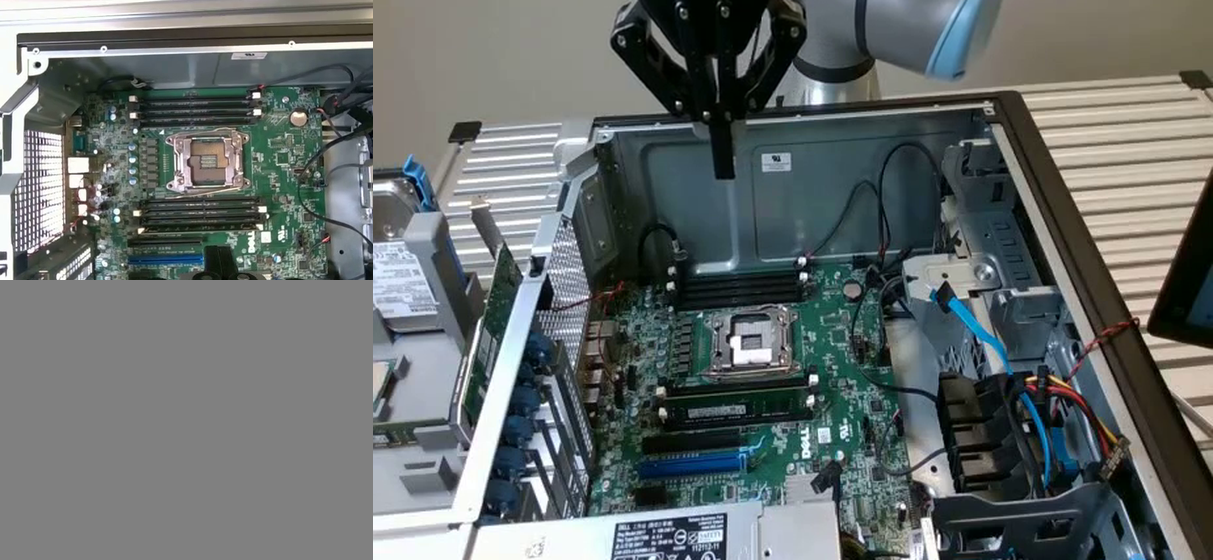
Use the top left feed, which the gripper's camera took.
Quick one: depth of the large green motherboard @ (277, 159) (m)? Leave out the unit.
0.353
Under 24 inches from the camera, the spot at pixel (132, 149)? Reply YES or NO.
YES
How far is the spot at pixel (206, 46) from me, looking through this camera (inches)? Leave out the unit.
8.3
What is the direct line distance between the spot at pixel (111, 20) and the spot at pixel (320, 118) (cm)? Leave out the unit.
30.0
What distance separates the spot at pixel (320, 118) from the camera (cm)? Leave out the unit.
35.4
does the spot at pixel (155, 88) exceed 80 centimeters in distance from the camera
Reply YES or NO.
NO
